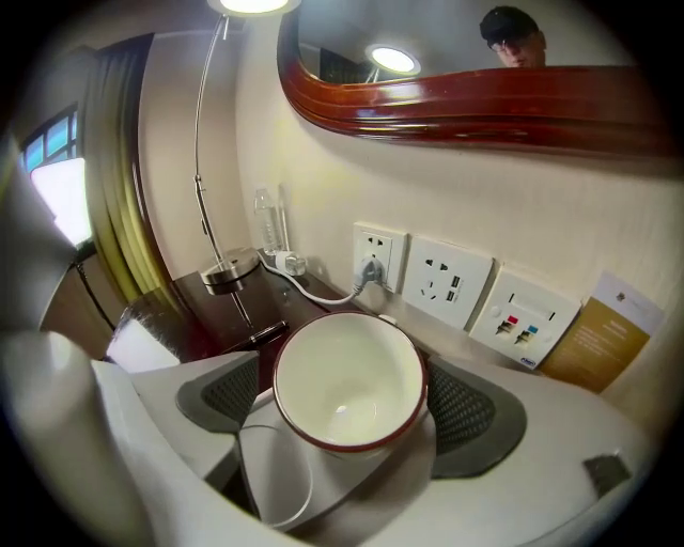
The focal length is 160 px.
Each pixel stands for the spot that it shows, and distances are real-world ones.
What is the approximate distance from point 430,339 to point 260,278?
38.3 centimetres

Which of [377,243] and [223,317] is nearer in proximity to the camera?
[377,243]

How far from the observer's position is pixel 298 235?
416 millimetres

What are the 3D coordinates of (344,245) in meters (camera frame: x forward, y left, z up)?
(0.282, 0.001, 0.057)

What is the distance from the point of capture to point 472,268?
0.438 ft

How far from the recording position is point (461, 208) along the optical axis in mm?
129

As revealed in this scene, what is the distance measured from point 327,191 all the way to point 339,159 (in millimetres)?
62

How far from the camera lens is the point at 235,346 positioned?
19.9 centimetres

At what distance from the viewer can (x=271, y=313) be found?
267mm

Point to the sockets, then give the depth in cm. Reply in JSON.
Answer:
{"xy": [450, 283], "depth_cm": 15.6}

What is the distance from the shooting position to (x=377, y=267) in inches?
8.83

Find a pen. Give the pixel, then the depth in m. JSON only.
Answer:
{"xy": [263, 333], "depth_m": 0.220}

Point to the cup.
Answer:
(347,384)

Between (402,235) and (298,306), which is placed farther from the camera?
(298,306)

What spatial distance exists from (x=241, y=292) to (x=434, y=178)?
402mm

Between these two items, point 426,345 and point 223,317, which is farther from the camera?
point 223,317

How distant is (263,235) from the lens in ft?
1.506

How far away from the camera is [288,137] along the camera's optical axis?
30.6cm

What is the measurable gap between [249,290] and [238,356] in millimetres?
309

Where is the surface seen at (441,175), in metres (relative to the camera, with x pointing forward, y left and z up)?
(0.130, -0.096, 0.101)
